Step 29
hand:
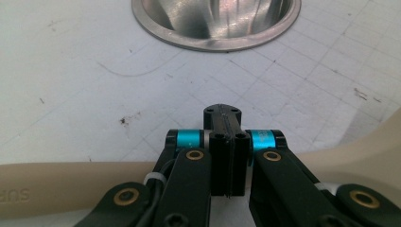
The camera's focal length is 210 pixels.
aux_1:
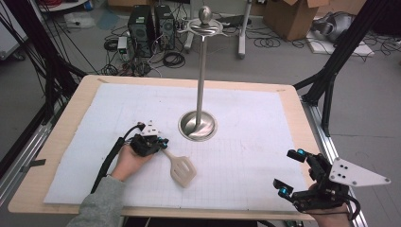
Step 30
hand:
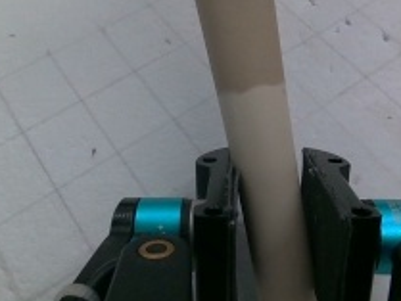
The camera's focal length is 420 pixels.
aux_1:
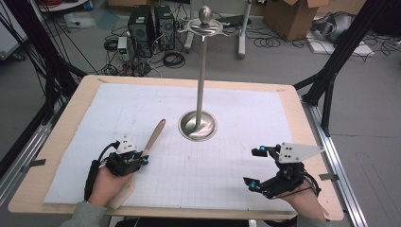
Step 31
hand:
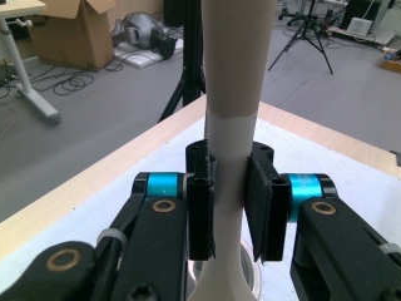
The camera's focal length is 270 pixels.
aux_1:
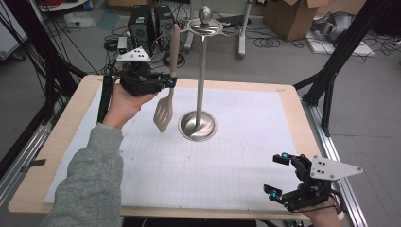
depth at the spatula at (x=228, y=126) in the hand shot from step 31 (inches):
3.4
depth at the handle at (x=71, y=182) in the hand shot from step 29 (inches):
3.4
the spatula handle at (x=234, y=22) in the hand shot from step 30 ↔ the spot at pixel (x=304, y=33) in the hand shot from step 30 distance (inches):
2.8
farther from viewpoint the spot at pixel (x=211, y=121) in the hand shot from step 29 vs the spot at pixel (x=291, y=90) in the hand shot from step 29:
spot at pixel (x=291, y=90) in the hand shot from step 29
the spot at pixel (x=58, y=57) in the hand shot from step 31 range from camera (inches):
84.0
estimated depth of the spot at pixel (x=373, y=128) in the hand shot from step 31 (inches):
69.7
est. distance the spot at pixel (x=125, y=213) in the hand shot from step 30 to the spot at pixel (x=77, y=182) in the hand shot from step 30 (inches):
1.7
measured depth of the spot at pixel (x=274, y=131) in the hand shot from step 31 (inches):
22.8
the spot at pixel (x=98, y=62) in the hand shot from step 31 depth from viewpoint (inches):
83.8
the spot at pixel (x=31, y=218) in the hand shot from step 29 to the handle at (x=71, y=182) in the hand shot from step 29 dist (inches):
0.9
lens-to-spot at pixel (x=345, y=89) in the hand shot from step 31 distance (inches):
84.8
